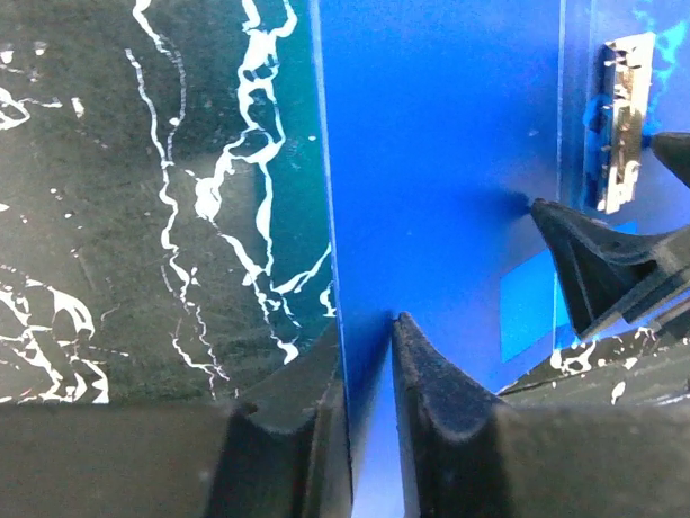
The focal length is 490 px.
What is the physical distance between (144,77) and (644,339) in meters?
0.388

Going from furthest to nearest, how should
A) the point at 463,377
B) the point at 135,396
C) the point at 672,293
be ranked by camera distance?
the point at 135,396 → the point at 672,293 → the point at 463,377

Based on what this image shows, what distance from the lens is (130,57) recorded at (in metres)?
0.204

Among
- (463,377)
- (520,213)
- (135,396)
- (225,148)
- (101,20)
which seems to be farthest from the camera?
(135,396)

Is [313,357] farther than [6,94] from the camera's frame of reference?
No

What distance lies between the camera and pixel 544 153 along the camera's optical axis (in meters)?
0.259

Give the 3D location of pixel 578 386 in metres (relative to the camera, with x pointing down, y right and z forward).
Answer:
(0.104, 0.191, 0.382)

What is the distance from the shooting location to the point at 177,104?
216 mm

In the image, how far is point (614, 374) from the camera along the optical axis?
38.6 centimetres

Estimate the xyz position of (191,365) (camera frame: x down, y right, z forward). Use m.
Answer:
(0.060, -0.086, 0.282)

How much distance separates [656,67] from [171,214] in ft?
0.893

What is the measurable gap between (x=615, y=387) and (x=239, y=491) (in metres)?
0.438

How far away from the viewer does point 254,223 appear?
0.250 meters

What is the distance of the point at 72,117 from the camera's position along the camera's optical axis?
0.688ft

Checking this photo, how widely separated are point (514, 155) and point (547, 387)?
0.709ft

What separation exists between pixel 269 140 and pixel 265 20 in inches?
2.01

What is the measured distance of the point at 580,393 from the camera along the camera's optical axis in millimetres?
387

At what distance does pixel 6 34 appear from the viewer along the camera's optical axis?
0.629 feet

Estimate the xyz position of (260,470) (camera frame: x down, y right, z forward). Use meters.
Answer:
(0.020, -0.008, 0.046)

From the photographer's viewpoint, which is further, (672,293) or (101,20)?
(101,20)

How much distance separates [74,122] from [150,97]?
0.032 m

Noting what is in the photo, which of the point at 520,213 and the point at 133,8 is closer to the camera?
the point at 133,8

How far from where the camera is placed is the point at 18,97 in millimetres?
202
